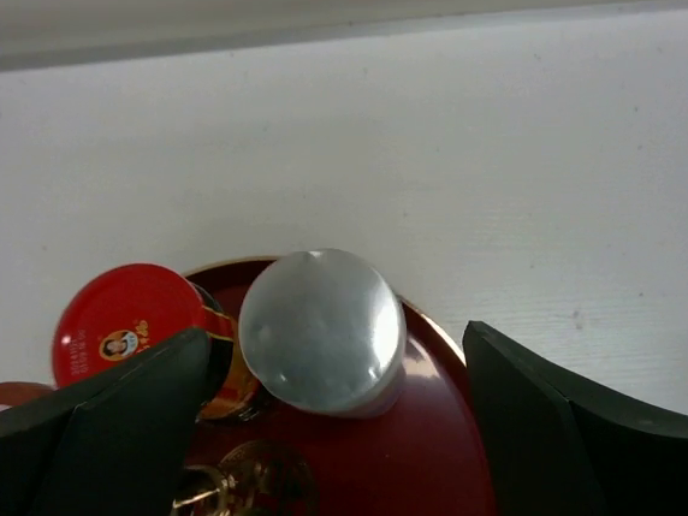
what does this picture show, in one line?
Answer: A gripper's view of a red-lidded jar and a silver-topped container on a dark red tray over a pale surface.
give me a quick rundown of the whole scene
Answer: A dark red tray with a gold rim sits on a whitish surface, holding a red-lidded jar and a container with a plain silver top. Two dark gripper fingers come in from the lower left and lower right. The upper part of the surface is mostly empty.
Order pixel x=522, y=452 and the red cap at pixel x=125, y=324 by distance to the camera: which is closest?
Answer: pixel x=522, y=452
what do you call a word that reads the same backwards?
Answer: A palindrome
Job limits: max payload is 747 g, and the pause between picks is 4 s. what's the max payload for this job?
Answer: The max payload is 747 g.
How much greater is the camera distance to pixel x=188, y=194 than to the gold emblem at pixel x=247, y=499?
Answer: roughly 8.1 centimetres
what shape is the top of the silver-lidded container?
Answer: Round, like a disc
